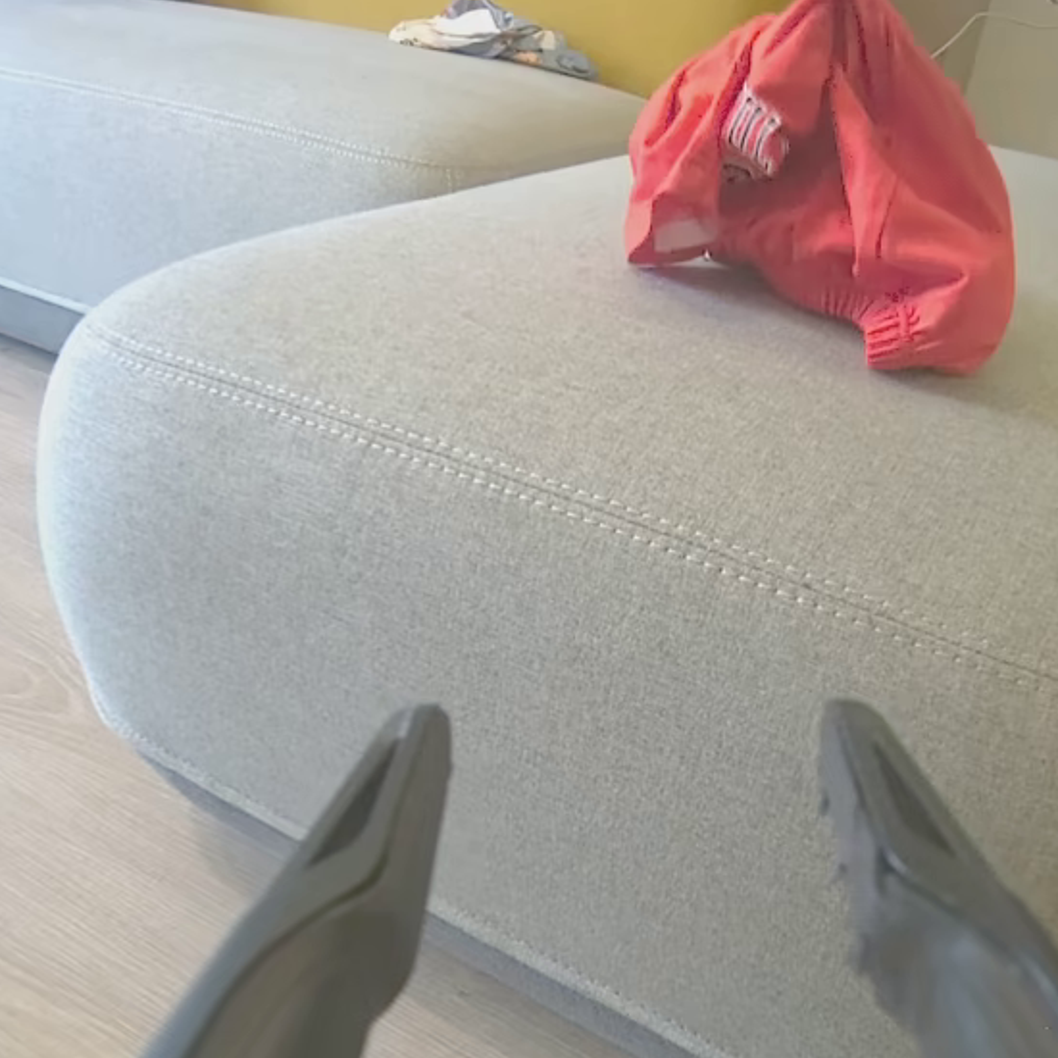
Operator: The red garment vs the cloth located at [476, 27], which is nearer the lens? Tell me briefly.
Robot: The red garment is closer.
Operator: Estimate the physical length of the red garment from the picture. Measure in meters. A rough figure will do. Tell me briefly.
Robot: I'd put the red garment at 0.16 m.
